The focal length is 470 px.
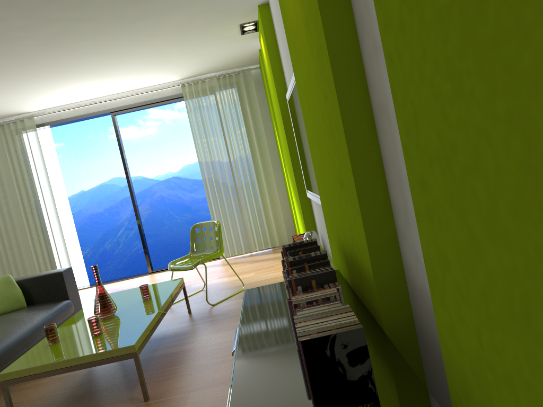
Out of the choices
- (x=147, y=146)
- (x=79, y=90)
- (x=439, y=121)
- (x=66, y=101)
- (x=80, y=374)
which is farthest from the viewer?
(x=147, y=146)

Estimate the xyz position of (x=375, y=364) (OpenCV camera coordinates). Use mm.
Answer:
(293, 452, 1321)

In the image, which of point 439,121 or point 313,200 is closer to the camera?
point 439,121

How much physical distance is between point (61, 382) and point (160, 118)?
10296 mm

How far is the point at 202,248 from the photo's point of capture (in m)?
5.02

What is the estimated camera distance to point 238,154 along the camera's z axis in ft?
22.0

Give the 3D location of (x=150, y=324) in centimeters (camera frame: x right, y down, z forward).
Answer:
(-80, 80, 311)

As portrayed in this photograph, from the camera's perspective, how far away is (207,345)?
345 centimetres

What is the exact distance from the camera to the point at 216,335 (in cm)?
364

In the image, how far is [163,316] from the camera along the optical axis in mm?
3447

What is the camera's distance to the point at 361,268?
173 centimetres

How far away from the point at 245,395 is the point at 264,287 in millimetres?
1137

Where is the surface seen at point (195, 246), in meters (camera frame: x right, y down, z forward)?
(-0.81, 0.46, 5.04)

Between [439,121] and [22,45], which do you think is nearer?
[439,121]

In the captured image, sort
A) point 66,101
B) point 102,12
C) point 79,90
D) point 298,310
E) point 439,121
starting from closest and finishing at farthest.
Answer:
point 439,121
point 298,310
point 102,12
point 79,90
point 66,101

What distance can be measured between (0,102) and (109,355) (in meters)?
4.34

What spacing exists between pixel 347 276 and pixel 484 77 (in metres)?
1.70

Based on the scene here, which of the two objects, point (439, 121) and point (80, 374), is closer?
point (439, 121)

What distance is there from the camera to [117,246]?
41.7 feet

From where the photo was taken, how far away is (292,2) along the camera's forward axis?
6.55 ft

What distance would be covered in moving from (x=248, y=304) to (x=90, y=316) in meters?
2.01

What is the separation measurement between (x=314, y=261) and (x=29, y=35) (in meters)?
3.32

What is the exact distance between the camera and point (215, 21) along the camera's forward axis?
14.6 feet
